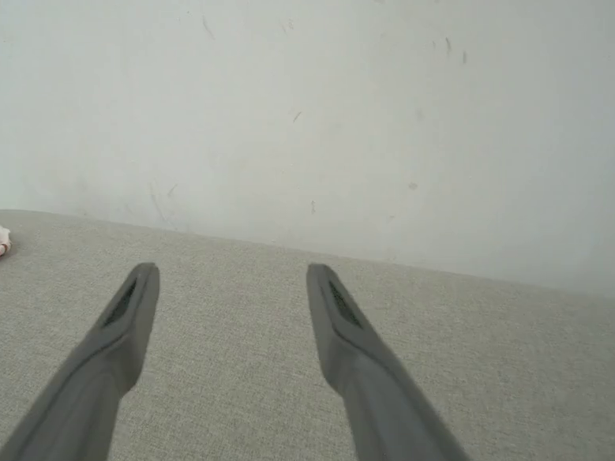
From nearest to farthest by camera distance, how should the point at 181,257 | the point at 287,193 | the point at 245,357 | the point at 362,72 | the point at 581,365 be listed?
the point at 245,357 → the point at 581,365 → the point at 181,257 → the point at 362,72 → the point at 287,193

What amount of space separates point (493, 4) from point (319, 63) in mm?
181

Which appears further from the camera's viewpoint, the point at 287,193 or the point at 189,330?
the point at 287,193

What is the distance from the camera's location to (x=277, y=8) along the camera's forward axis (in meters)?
0.45

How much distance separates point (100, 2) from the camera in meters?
0.47

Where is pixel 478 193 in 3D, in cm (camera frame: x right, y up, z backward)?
(20.1, 4.5, -51.4)

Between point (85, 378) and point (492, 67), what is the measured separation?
0.49 metres

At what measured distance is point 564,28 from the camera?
41.8 centimetres

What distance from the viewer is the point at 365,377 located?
0.247 feet

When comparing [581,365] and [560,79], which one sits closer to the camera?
[581,365]

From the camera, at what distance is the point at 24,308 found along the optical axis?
0.990 ft

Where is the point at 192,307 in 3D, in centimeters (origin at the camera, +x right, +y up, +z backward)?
(-10.0, -6.7, -32.5)

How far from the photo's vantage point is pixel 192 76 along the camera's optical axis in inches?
19.83

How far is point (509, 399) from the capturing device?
10.89 inches

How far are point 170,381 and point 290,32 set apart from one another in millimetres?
401

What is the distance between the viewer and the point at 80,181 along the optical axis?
0.62 metres

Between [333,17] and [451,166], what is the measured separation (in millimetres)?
223

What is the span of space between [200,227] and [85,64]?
30.2 cm

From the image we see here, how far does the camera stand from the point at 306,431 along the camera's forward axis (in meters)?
0.23

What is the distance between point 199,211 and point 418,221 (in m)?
0.32

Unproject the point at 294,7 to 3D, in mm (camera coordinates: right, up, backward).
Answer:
(-16, 256, -446)

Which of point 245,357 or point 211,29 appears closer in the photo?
point 245,357

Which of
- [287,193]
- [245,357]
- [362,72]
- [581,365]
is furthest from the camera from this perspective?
[287,193]
